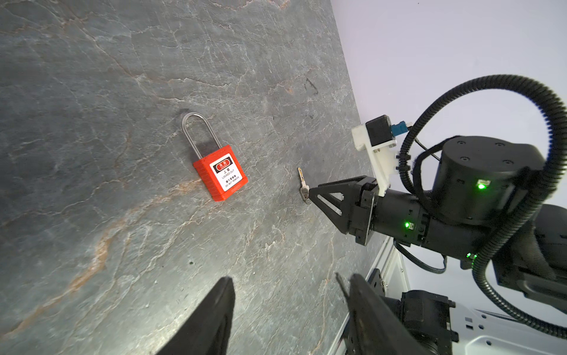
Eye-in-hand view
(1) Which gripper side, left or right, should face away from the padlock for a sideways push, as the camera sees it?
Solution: right
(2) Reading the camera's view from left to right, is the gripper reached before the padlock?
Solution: no
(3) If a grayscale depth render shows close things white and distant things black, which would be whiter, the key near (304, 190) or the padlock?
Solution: the padlock
